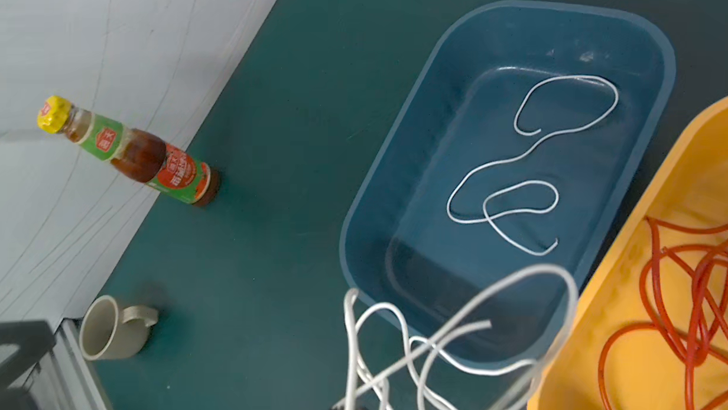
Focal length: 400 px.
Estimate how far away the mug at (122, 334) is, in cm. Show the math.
Physical size ≈ 8.0 cm
Edge pixels: (80, 323), (147, 341)
Size in pixels = √((147 - 80)² + (341 - 323)²) = 69 px
Distance from the camera = focal length × physical size / size in pixels = 400 × 8.0 / 69 = 46.4 cm
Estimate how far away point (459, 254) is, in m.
0.334
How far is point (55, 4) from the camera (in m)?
0.430
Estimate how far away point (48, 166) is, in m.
0.486
